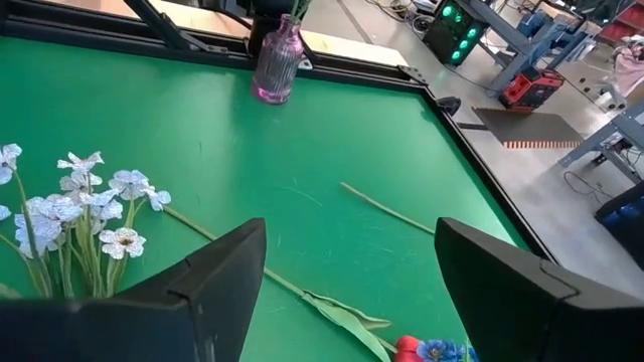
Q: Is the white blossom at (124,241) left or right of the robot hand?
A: Pretty sure it's left.
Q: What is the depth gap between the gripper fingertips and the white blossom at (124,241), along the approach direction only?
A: Close to 146 mm.
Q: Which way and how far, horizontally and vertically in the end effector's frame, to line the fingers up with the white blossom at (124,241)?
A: Move 180 mm left and 93 mm down.
